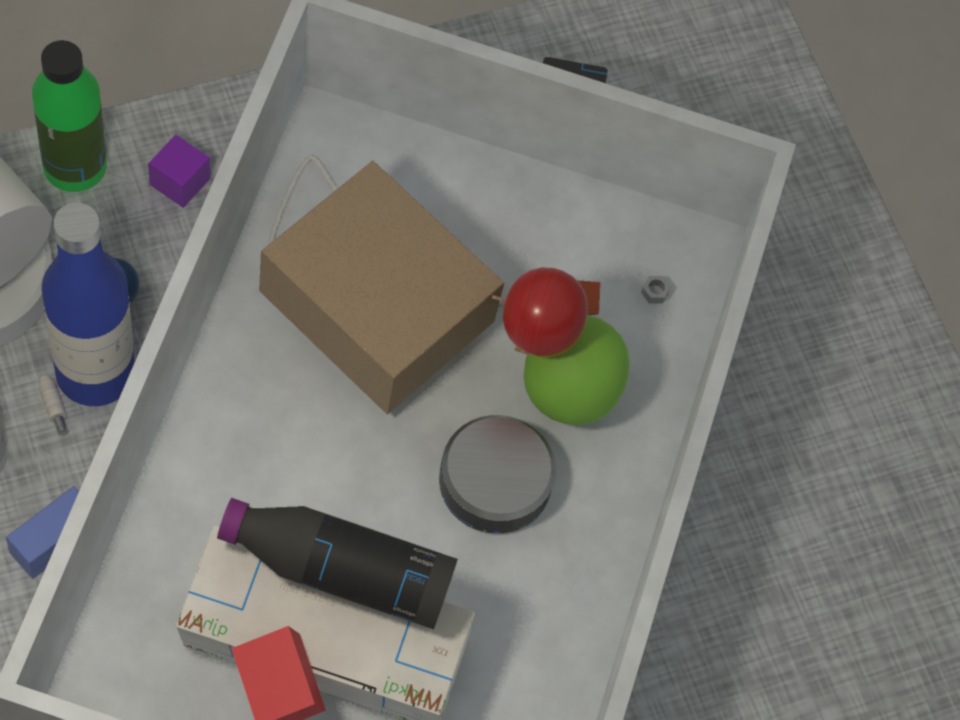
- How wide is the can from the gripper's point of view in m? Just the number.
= 0.08
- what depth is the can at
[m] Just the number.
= 1.73
